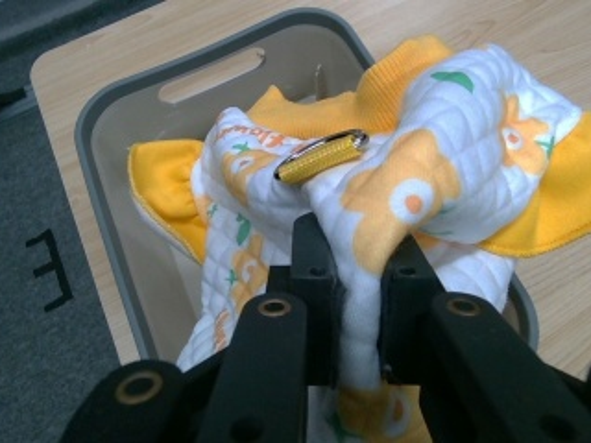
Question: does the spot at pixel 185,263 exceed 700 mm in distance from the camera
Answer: no

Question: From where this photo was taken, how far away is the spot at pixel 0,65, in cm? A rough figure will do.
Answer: 118 cm

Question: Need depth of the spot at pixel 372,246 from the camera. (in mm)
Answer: 82 mm

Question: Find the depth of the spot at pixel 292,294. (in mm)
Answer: 78 mm

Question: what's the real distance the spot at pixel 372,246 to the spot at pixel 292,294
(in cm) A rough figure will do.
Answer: 2 cm

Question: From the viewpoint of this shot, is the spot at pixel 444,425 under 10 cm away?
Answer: yes

